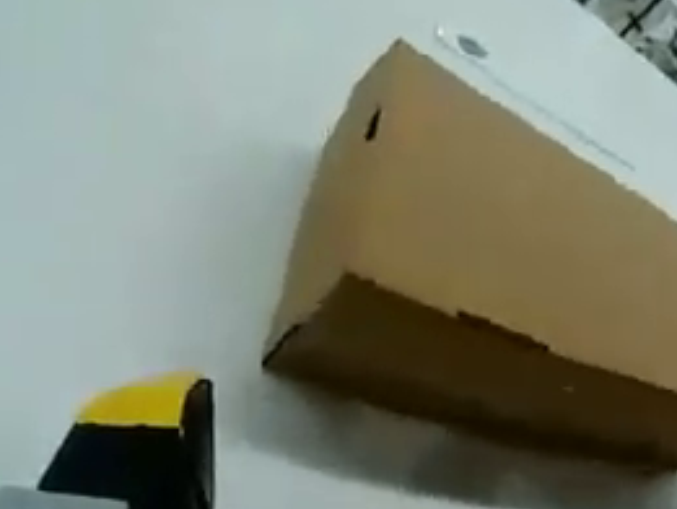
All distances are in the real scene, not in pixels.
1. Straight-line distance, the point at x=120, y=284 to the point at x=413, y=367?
The distance is about 126 mm.
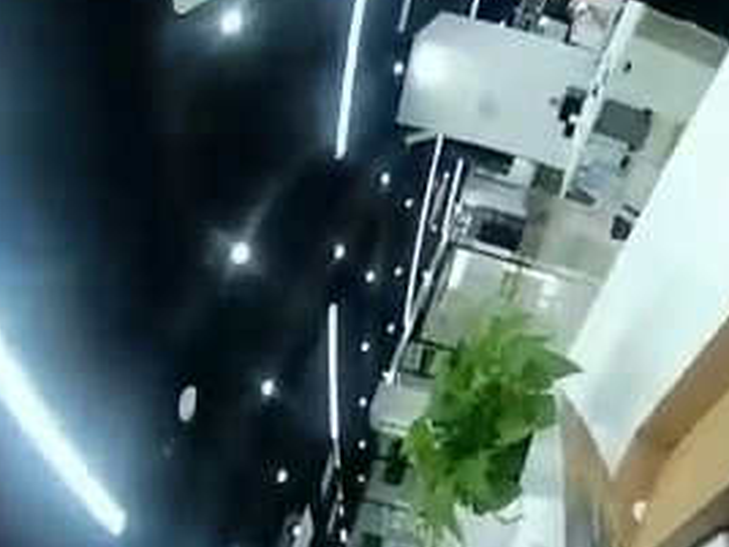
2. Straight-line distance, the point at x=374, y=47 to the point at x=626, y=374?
The distance is about 4640 mm.
